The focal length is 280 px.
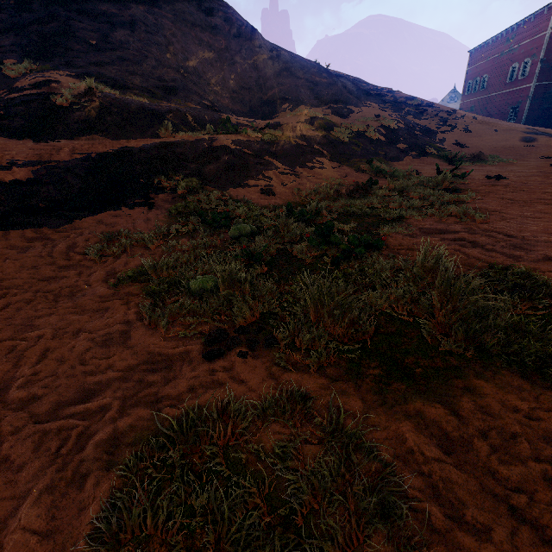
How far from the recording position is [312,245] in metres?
4.18

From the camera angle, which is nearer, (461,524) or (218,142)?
(461,524)

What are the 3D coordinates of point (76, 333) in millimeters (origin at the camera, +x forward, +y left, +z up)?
(2684, 1941, -558)

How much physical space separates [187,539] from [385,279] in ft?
8.91

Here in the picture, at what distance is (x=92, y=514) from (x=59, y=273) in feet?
11.8

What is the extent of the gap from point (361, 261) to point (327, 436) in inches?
100

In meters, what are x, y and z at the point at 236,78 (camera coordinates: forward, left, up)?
(16.62, 2.36, 11.92)

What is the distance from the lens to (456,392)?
1767mm

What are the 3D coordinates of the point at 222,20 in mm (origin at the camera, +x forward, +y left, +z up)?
(16719, 3213, 15491)

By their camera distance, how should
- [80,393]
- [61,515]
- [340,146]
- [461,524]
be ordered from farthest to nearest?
[340,146]
[80,393]
[61,515]
[461,524]

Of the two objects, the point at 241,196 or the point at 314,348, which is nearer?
the point at 314,348

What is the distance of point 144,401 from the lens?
1.89 m

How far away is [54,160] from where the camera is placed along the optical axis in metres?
6.08

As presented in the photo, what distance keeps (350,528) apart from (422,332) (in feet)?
4.94

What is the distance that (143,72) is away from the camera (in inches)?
457

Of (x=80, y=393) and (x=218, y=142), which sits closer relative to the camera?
(x=80, y=393)

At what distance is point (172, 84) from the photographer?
12039mm

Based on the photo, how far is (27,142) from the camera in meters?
6.84

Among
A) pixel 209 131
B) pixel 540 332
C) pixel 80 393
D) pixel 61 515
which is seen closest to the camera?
pixel 61 515

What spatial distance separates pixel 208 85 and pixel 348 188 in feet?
39.1

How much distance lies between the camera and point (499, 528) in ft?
3.82

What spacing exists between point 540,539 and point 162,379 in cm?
216

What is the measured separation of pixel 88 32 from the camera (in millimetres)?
11375
